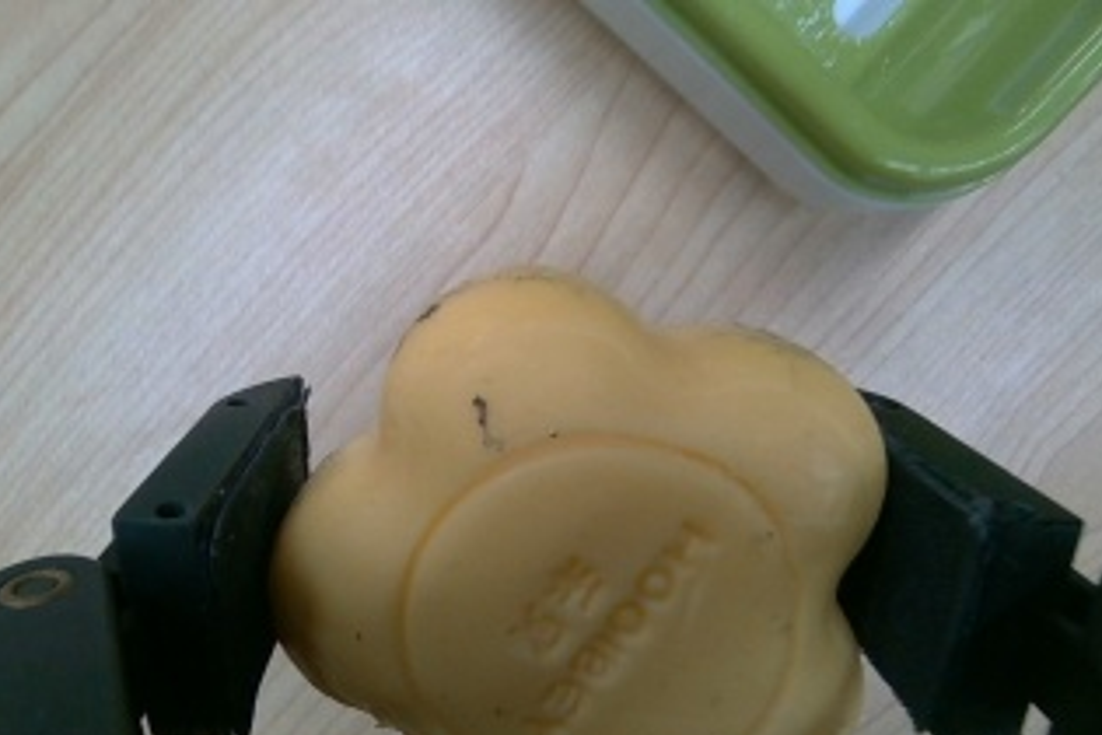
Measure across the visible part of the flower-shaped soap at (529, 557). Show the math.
Physical span: about 5.0 cm
Endpoints: (286, 528), (834, 594)
Span in the image = sqrt((834 - 286)^2 + (594 - 528)^2) = 552 px
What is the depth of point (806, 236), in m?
0.148
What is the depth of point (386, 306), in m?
0.152
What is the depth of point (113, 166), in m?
0.148
